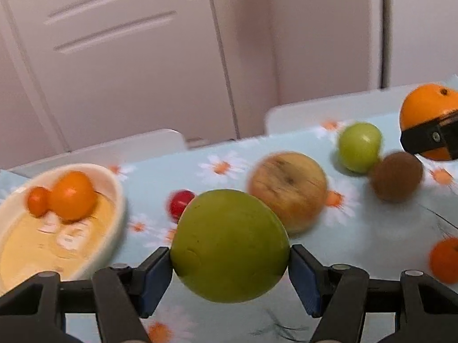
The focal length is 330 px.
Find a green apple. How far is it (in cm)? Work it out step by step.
Pixel: (359, 142)
Opposite edges: (353, 171), (364, 122)
Span in pixels = sqrt((364 - 353)^2 + (171 - 122)^2) = 50 px
Real span ≈ 5.3 cm
Depth = focal length * real span / span in pixels = 330 * 5.3 / 50 = 35.0 cm
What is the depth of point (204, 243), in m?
0.134
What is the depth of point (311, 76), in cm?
79.6
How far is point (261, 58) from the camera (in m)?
1.250
